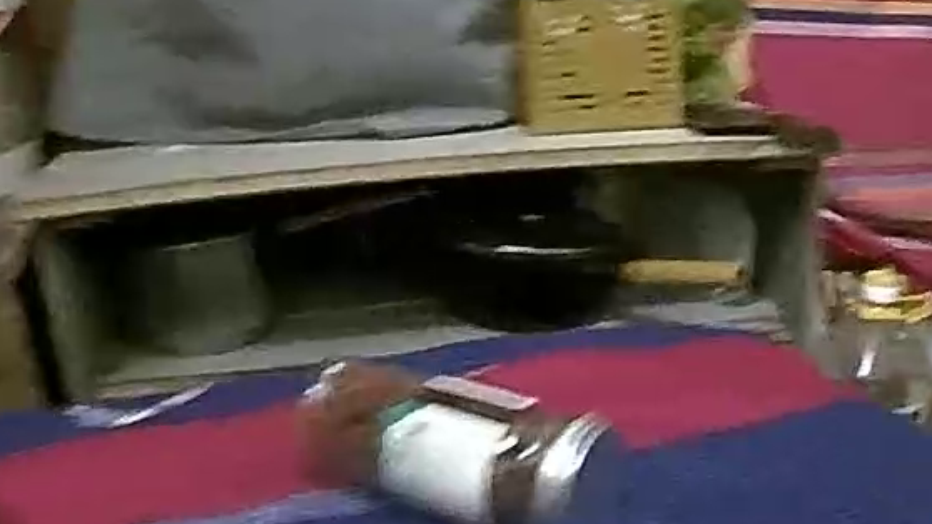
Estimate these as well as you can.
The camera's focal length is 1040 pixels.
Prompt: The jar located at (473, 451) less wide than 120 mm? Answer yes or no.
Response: yes

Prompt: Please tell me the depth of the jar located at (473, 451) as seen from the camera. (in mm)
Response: 412 mm

